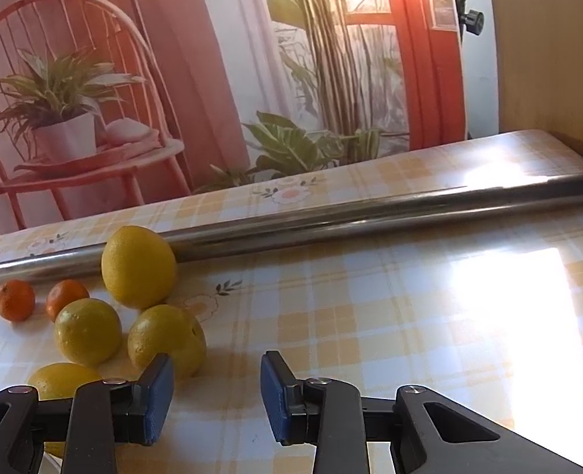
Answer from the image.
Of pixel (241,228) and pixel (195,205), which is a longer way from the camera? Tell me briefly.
That's pixel (195,205).
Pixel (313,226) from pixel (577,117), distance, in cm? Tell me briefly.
About 38.1 centimeters, straight-line.
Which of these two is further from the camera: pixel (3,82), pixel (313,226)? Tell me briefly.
Pixel (3,82) lies farther out.
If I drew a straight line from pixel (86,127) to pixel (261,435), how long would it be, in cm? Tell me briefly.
About 68.3 centimeters apart.
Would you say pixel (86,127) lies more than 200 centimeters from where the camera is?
no
